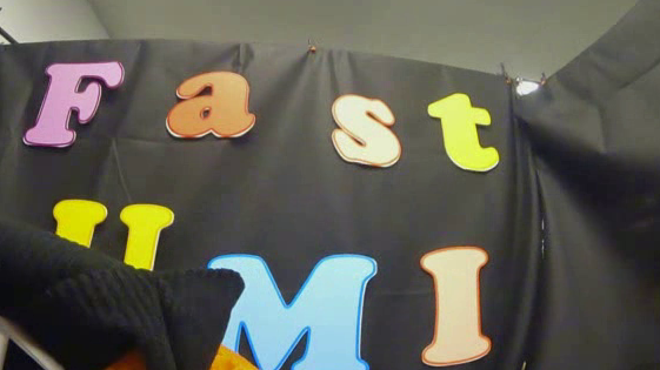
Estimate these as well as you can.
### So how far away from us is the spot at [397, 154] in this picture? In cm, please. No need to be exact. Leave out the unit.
91

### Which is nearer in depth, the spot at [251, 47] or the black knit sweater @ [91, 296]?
black knit sweater @ [91, 296]

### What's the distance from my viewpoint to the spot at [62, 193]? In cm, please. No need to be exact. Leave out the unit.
71

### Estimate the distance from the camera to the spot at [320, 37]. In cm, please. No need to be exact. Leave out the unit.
253

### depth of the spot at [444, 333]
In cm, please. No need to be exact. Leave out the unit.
71

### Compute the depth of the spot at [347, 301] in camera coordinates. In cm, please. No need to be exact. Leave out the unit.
72

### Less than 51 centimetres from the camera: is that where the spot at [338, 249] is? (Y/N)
N

